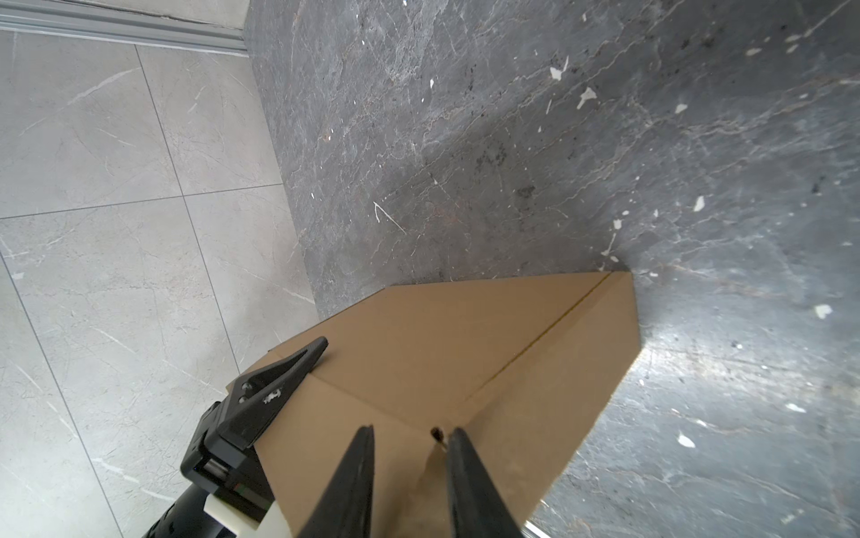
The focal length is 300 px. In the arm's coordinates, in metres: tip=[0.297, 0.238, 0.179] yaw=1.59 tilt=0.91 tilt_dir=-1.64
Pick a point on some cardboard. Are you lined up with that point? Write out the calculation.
Cardboard: at (506, 359)
Where the gripper would land if lowered straight down: (463, 401)
Error right in the picture ~ -0.003 m
Error up in the picture ~ 0.001 m
Picture right, in the arm's axes = (cos(yaw), sin(yaw)) = (cos(1.59), sin(1.59)) = (-0.019, 1.000)
Picture up, in the arm's axes = (-sin(yaw), cos(yaw)) = (-1.000, -0.019)
Move = error right * picture right + error up * picture up = -0.003 * (-0.019, 1.000) + 0.001 * (-1.000, -0.019) = (-0.001, -0.003) m
New position = tip + move = (0.297, 0.238) + (-0.001, -0.003) = (0.296, 0.235) m
Distance to move = sqrt((-0.001)**2 + (-0.003)**2) = 0.003 m
Lined up (within 0.02 m)? 0.003 < 0.02, so yes
